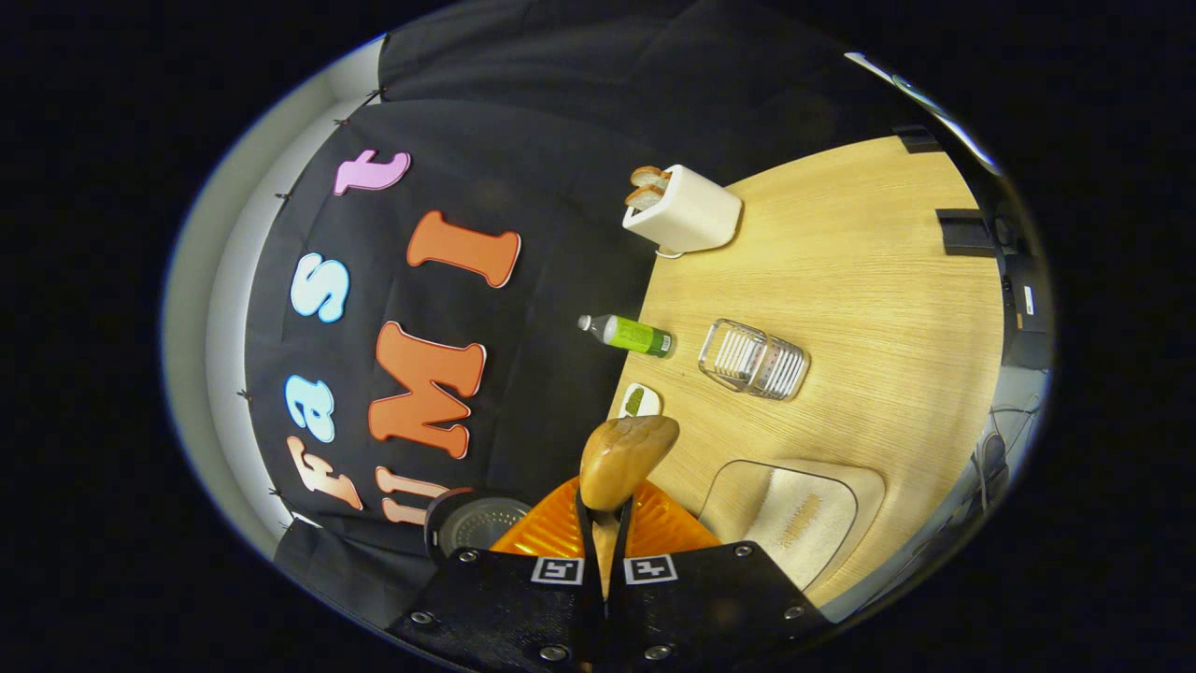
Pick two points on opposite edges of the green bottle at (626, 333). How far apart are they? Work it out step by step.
True span ≈ 19.9 cm
Edges: (579, 320), (671, 347)
Span in the image = √((671 − 579)² + (347 − 320)²) = 96 px
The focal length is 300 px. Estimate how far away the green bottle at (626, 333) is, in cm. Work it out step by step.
Depth = focal length × true span / span in the image = 300 × 19.9 / 96 = 62.2 cm
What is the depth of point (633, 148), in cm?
74.3
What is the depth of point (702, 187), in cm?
42.4
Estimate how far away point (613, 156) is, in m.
0.746
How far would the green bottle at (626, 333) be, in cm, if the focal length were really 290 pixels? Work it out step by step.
Depth = focal length × true span / span in the image = 290 × 19.9 / 96 = 60.1 cm
